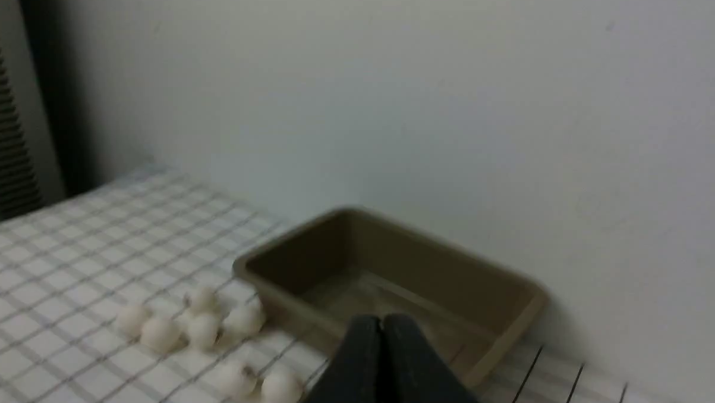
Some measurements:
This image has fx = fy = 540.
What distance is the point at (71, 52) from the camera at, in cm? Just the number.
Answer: 106.3
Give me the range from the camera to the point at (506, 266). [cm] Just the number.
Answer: 64.4
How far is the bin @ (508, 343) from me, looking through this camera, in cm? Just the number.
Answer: 54.5
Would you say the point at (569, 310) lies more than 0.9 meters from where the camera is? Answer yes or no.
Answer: no
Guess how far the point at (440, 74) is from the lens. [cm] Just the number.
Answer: 60.9
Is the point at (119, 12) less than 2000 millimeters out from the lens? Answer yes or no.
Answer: yes
